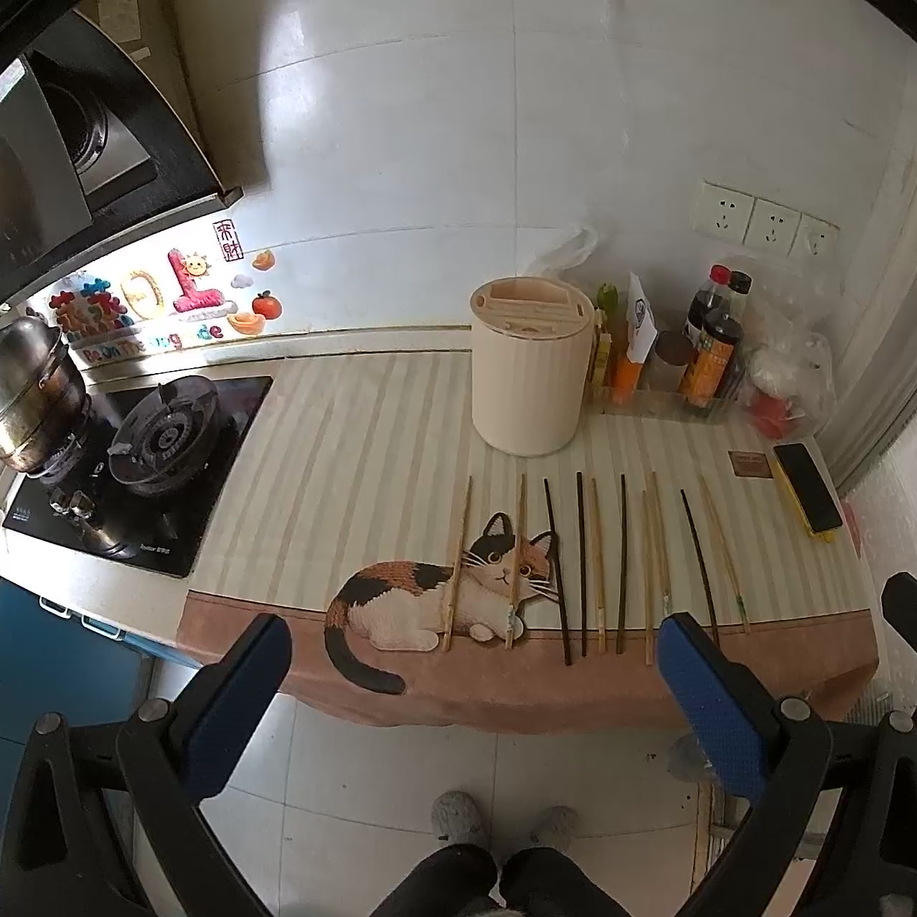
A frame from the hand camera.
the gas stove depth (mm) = 562
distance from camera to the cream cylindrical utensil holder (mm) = 436
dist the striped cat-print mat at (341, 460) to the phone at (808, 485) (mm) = 626
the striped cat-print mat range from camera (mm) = 556
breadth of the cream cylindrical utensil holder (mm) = 130
